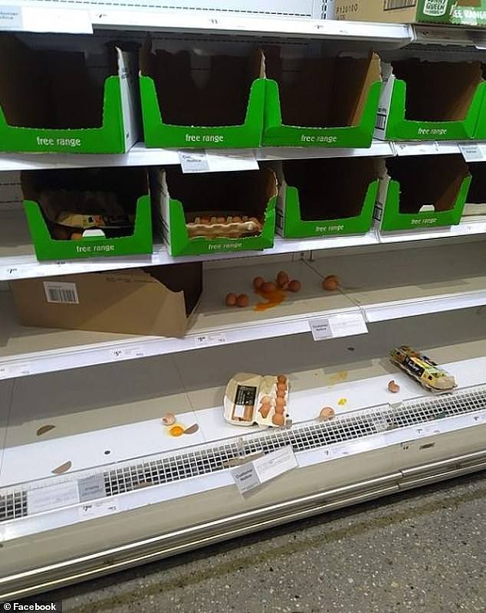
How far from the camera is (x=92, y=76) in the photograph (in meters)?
1.38

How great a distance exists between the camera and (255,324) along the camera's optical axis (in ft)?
4.52

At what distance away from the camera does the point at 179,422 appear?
1.46 m

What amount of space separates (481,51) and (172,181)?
123 centimetres

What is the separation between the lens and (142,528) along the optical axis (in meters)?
1.32

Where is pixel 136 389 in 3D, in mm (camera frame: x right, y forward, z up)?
(-357, 1581, -278)

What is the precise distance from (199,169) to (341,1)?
0.77 m

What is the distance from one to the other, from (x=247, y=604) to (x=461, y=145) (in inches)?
54.0

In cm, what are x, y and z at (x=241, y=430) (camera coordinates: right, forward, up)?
(0, 144, -38)

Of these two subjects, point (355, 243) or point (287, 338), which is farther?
point (287, 338)

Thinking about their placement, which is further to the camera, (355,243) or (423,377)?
(423,377)

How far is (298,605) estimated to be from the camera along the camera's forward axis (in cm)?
129

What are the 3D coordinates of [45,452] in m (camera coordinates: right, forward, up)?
(-0.56, 1.34, -0.41)

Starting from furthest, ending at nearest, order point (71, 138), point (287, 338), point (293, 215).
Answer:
point (287, 338) → point (293, 215) → point (71, 138)

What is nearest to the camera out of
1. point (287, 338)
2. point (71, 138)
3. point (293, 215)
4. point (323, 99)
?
point (71, 138)

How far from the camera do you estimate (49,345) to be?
1261 millimetres

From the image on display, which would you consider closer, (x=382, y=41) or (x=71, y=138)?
(x=71, y=138)

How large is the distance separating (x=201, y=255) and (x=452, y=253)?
1.27 meters

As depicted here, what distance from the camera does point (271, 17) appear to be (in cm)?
105

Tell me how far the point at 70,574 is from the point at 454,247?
1847mm

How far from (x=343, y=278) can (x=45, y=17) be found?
119 cm

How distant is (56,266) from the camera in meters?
1.08

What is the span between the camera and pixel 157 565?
4.54ft
